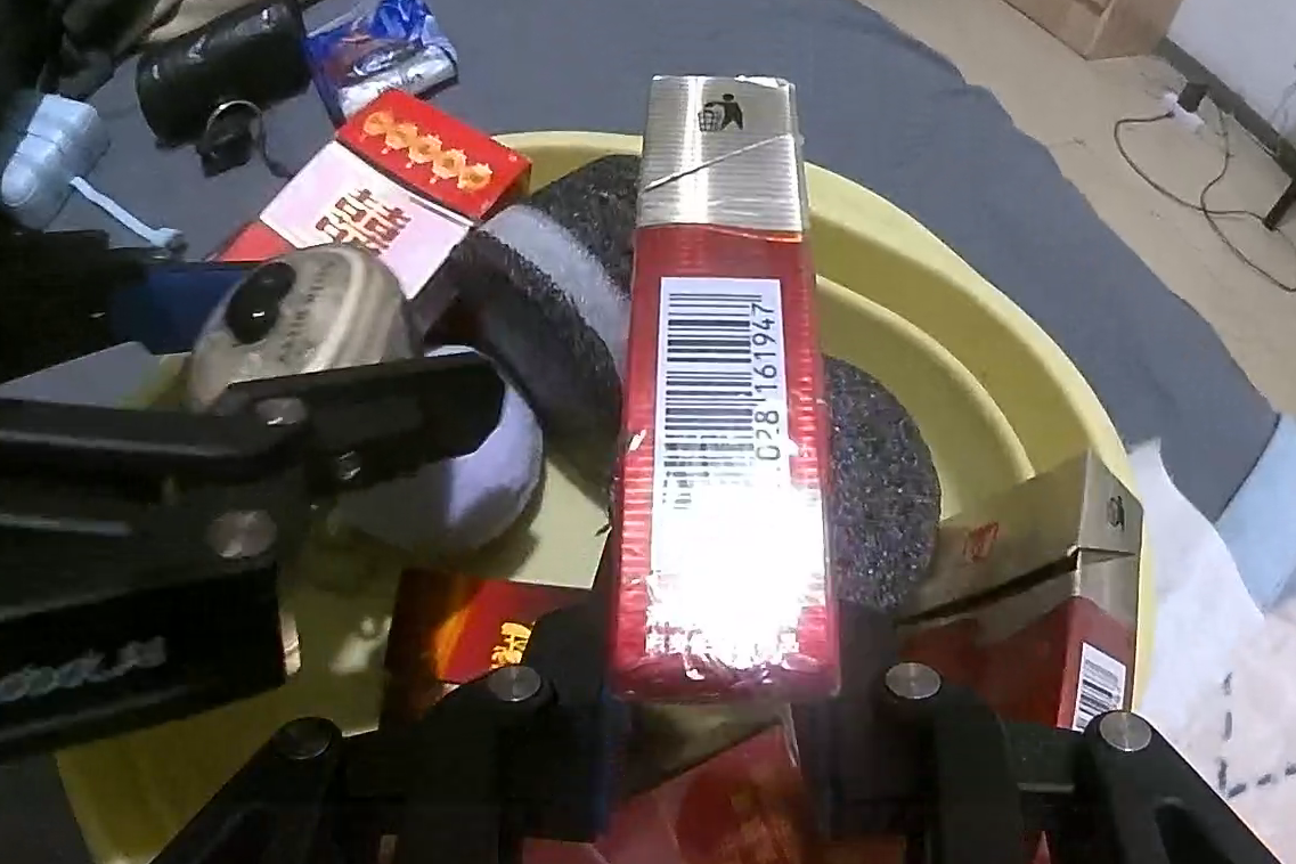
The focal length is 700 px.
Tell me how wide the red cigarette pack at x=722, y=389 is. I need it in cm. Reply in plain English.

The real-world width of the red cigarette pack at x=722, y=389 is close to 2.5 centimeters.

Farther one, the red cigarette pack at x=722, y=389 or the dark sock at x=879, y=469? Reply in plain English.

When the red cigarette pack at x=722, y=389 and the dark sock at x=879, y=469 are compared by camera distance, the farther is the dark sock.

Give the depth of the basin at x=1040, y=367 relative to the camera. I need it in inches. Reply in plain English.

The basin at x=1040, y=367 has a depth from the camera of 6.5 inches.

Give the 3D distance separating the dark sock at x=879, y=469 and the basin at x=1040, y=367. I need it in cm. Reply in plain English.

The direct distance between the dark sock at x=879, y=469 and the basin at x=1040, y=367 works out to 5.9 centimeters.

